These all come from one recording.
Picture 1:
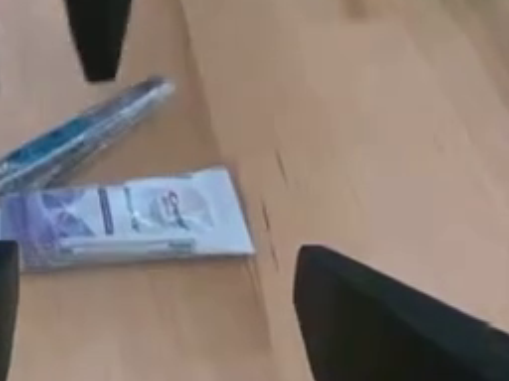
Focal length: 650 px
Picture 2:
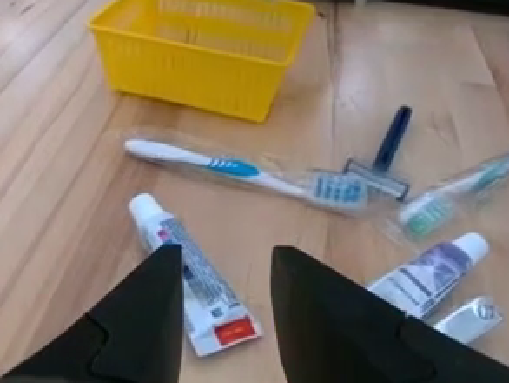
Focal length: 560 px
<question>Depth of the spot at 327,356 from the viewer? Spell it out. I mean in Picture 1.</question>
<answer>Ten centimetres.</answer>
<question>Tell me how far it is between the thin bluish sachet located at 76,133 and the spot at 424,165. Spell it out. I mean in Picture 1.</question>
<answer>Thirteen centimetres.</answer>
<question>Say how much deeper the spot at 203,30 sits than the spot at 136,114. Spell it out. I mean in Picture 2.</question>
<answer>Six centimetres.</answer>
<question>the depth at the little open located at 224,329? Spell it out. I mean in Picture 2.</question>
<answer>Twenty-seven centimetres.</answer>
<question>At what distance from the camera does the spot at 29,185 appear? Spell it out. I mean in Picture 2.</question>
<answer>Thirty-four centimetres.</answer>
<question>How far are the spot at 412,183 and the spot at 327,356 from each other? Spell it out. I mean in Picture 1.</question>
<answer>Sixteen centimetres.</answer>
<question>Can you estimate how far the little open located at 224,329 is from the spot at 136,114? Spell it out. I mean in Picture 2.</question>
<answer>Twenty centimetres.</answer>
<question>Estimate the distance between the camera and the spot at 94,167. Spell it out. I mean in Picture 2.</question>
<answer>Thirty-six centimetres.</answer>
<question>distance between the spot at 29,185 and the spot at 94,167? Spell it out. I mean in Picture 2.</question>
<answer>Four centimetres.</answer>
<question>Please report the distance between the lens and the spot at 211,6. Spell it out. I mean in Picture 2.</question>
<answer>Forty-seven centimetres.</answer>
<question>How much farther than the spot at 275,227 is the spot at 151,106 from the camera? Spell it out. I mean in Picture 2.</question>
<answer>Eight centimetres.</answer>
